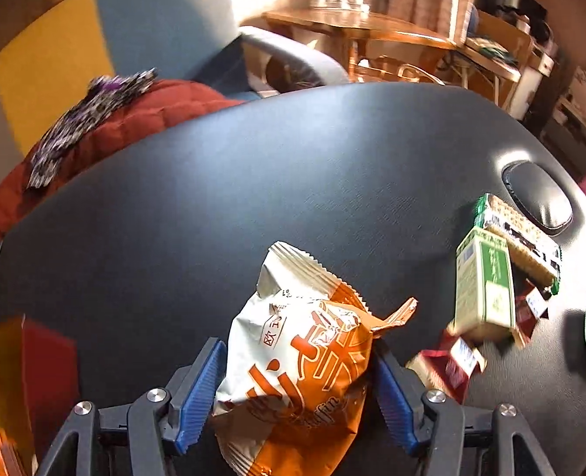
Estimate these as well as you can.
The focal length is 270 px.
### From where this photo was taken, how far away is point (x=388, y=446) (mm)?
About 109 mm

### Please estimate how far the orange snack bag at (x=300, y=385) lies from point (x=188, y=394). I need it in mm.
About 40 mm

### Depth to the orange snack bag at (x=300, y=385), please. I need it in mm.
About 87 mm

